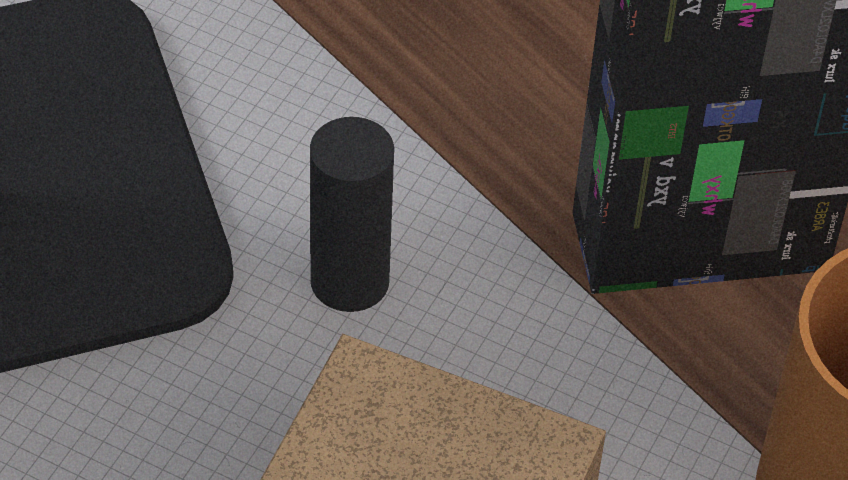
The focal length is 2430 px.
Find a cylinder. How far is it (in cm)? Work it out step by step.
Pixel: (350, 213)
Edge pixels: (310, 214), (391, 214)
Apparent span = 391 - 310 = 81 px
Actual span ≈ 2.8 cm
Depth = focal length · actual span / apparent span = 2430 · 2.8 / 81 = 84.0 cm
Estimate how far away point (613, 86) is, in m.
0.817
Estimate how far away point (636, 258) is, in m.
0.879
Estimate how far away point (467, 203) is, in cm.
92.0
